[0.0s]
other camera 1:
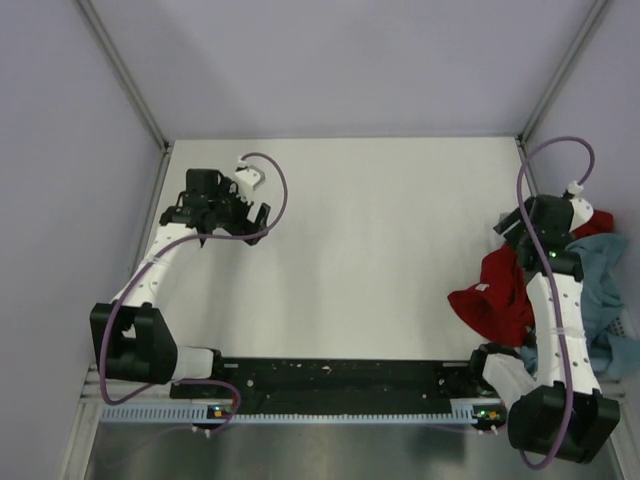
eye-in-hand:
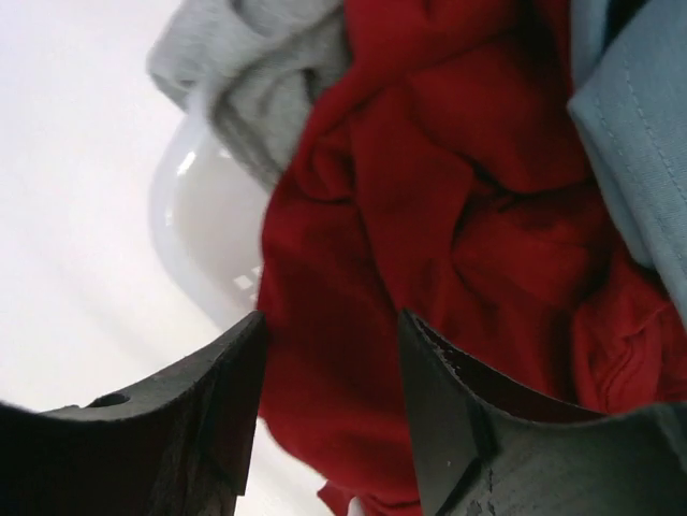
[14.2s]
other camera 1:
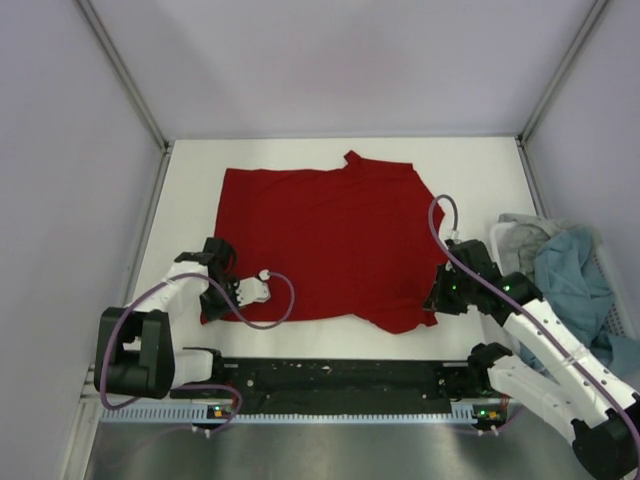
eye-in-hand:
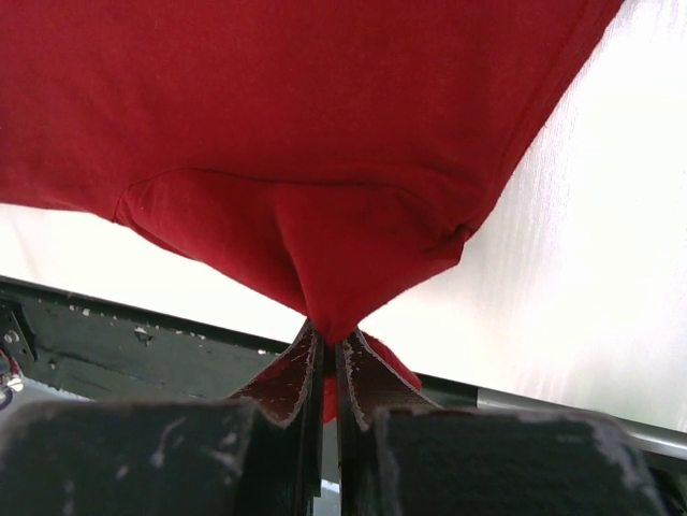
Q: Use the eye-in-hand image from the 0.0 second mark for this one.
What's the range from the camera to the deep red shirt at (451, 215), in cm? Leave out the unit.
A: 14.6
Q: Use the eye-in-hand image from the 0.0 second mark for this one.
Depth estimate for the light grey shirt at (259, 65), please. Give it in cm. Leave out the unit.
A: 14.0
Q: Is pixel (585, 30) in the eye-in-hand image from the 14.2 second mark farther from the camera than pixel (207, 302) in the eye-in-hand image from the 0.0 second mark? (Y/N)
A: N.
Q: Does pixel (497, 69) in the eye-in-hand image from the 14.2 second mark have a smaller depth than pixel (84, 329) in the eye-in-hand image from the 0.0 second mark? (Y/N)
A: Y.
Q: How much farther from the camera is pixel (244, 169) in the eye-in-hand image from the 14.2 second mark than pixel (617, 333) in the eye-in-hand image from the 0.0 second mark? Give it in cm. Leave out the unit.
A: 8.3
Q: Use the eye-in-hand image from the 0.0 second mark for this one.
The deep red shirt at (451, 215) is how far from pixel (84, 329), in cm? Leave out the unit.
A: 31.7
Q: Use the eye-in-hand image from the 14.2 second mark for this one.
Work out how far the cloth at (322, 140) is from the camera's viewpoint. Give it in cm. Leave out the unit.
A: 19.9
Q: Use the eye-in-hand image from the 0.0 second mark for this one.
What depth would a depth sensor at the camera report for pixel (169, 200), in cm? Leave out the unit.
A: 29.4
